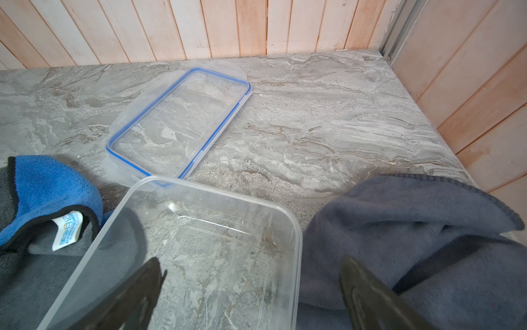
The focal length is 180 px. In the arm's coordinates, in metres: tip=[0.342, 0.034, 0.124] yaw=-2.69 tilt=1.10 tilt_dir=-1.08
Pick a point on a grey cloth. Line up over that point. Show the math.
Grey cloth: pixel (414, 228)
Spot straight below the gripper: (261, 288)
Offset right in the picture ≈ 0.127 m
Offset up in the picture ≈ 0.034 m
Picture right, in the arm's axes = (cos(yaw), sin(yaw)) = (cos(-2.69), sin(-2.69)) = (-0.900, -0.436)
Picture up, in the arm's axes = (-sin(yaw), cos(yaw)) = (0.436, -0.900)
Move = offset right × picture right + offset up × picture up = 0.127 × (-0.900, -0.436) + 0.034 × (0.436, -0.900) = (-0.099, -0.086) m
New position = tip + move = (0.342, 0.034) + (-0.099, -0.086) = (0.243, -0.052) m
Distance to move = √((-0.099)² + (-0.086)²) = 0.131 m
Lined up already (within 0.02 m)? 0.131 ≥ 0.02, so no
